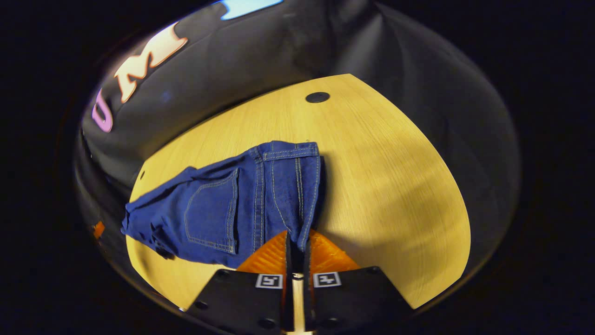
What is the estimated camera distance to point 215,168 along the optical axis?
19.9 cm

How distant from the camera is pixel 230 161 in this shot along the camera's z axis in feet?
0.641

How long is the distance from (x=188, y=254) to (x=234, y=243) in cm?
11.1

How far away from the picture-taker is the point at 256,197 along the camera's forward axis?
6.53 inches

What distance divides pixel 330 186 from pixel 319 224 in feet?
0.172

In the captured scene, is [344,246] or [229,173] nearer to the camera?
[344,246]

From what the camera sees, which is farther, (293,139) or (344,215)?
(293,139)

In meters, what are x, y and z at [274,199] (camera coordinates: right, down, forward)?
(-0.025, 0.035, 0.154)

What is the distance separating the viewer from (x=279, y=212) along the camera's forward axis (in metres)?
0.146

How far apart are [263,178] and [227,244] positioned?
4.04 inches

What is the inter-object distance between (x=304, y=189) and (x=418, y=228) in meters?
0.144

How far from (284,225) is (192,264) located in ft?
0.613

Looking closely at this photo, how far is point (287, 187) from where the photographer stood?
0.506 feet

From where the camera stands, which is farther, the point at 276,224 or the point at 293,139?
the point at 293,139

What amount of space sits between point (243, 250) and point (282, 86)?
431 mm

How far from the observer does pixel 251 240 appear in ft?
0.462

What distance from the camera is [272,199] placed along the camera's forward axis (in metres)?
0.156

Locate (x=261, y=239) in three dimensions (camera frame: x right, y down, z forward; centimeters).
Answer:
(-3.8, 8.2, 13.8)

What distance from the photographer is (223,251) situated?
0.456 feet

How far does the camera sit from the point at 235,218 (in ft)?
0.520

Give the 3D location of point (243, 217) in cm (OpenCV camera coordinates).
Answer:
(-6.3, 6.0, 15.7)
